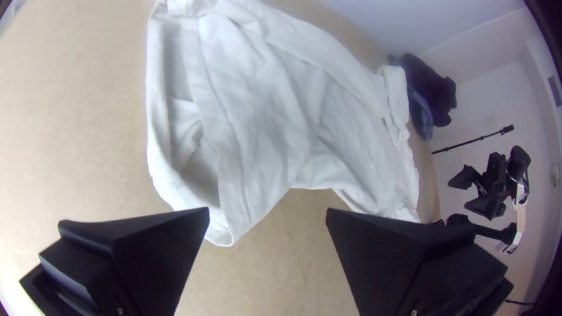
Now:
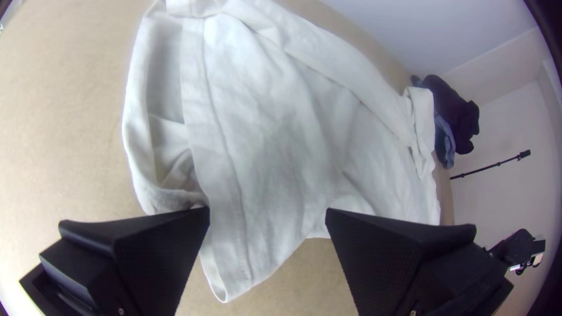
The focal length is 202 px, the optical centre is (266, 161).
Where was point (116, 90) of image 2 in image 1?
[133, 79]
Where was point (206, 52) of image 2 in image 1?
[202, 45]
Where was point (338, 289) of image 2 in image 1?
[324, 236]
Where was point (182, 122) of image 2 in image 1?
[192, 100]
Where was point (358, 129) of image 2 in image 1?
[331, 102]
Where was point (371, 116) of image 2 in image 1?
[344, 92]
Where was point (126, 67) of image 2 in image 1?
[138, 61]
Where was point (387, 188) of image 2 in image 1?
[362, 152]
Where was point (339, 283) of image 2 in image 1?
[324, 230]
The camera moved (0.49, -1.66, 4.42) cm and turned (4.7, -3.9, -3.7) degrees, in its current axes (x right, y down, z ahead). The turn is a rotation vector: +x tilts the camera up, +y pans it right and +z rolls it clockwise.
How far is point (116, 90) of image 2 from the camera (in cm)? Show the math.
Match in image 1: (133, 79)
Lens distortion: too large to triangulate
Depth ≈ 11.0 cm
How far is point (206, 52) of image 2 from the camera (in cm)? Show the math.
Match in image 1: (202, 45)
Lens distortion: too large to triangulate
Depth ≈ 15.5 cm
